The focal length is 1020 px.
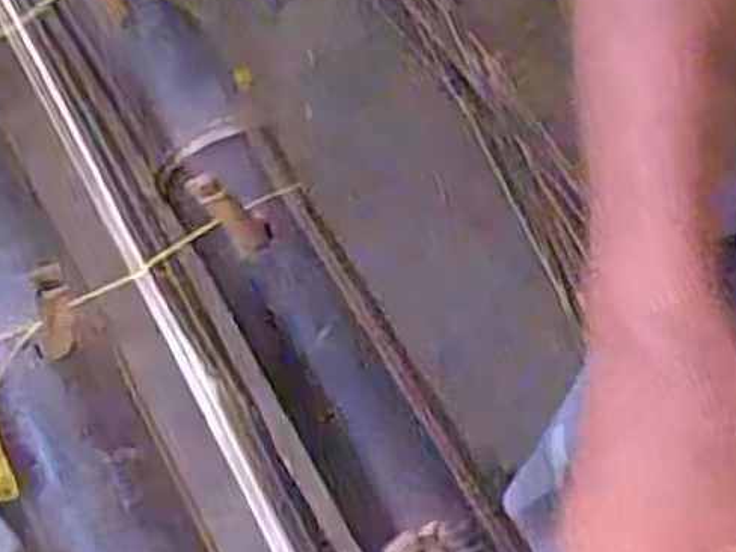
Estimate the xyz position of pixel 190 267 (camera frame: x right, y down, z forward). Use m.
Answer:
(-0.077, -0.004, 0.436)

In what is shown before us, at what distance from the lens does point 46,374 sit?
0.426 meters

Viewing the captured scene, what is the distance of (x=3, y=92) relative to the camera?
18.76 inches

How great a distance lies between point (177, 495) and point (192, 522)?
13mm

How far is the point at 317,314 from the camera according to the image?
1.435 feet

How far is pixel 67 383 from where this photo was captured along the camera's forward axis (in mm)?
429

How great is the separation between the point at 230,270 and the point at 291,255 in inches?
1.11

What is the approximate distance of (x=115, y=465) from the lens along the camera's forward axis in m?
0.417

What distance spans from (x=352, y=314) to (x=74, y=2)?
19.9 cm

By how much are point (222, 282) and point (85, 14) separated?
153mm

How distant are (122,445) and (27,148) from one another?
0.513ft

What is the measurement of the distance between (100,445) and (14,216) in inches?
5.00

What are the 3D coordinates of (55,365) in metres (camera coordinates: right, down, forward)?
(-0.132, 0.037, 0.429)

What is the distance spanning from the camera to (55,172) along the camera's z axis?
487 mm

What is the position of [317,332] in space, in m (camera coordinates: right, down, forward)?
(-0.022, 0.023, 0.434)

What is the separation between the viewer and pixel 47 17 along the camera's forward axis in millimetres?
471

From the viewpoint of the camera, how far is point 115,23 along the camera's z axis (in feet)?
1.588

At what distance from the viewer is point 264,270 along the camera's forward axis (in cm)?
44.3
